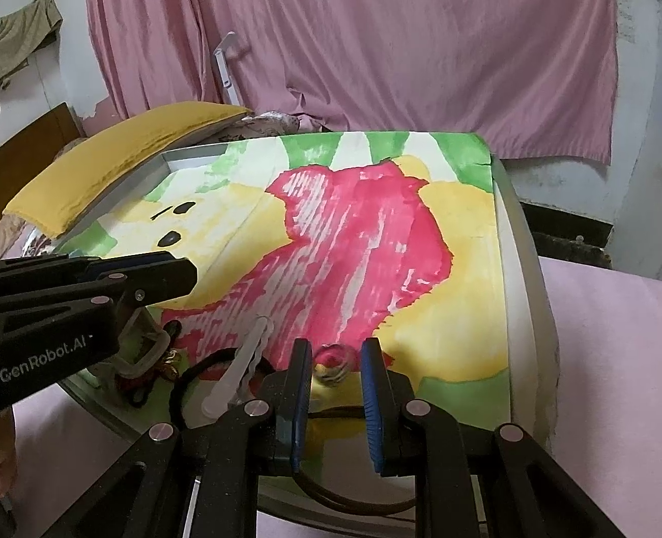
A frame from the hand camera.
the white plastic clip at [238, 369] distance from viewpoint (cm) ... 13.4
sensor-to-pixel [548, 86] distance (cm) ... 75.4
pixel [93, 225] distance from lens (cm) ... 24.2
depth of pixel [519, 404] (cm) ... 10.3
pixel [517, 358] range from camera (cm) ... 12.0
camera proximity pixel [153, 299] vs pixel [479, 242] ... pixel [153, 299]
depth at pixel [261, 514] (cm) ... 9.6
